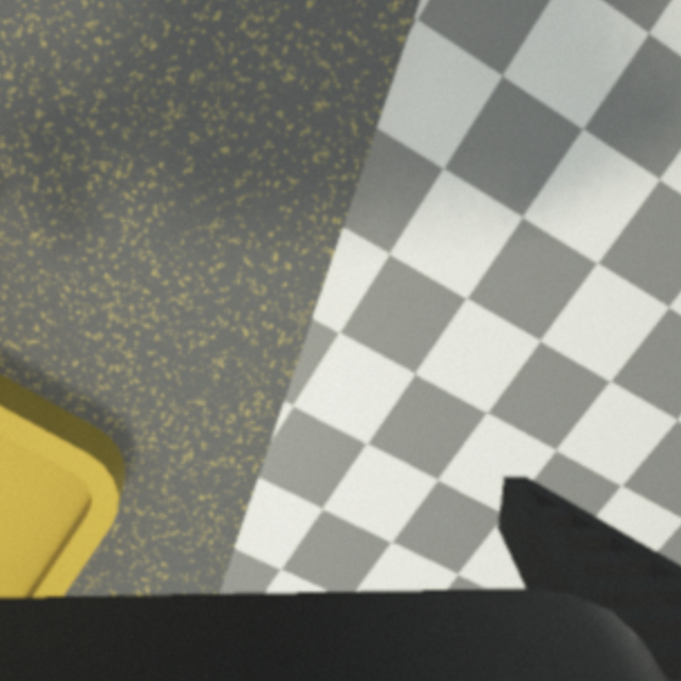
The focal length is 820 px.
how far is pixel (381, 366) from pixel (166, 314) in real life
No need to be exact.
about 62 mm
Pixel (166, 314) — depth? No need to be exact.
about 218 mm
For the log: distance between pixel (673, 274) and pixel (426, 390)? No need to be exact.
about 73 mm
